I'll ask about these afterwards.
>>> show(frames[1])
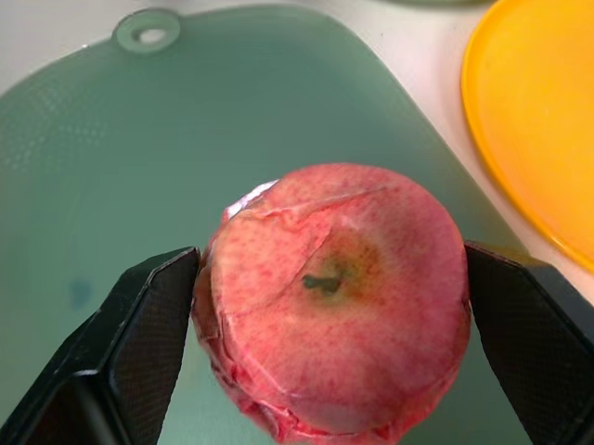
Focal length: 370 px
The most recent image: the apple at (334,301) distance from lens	0.08 meters
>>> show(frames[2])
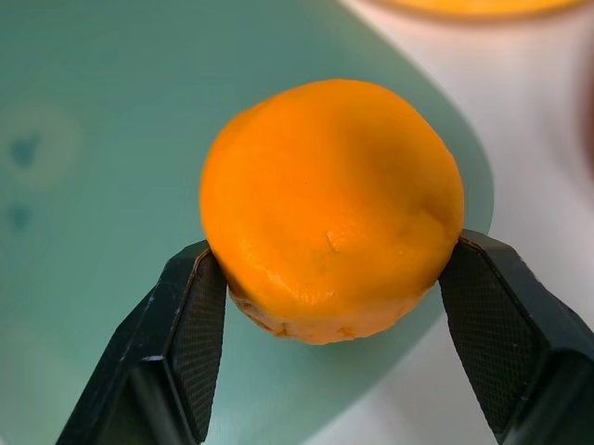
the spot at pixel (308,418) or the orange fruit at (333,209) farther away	the spot at pixel (308,418)
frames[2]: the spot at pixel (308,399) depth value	0.13 meters
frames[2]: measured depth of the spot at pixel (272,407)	0.13 meters
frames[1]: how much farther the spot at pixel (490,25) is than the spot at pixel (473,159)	0.03 meters
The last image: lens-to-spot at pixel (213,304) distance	0.08 meters
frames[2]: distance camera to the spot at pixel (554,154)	0.16 meters
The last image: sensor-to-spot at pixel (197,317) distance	0.07 meters
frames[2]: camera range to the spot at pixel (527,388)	0.06 meters
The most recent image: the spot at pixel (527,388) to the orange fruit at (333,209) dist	0.05 meters
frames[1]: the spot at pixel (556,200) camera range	0.17 meters
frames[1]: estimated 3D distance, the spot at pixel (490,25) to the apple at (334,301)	0.21 meters
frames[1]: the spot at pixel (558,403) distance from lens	0.06 meters
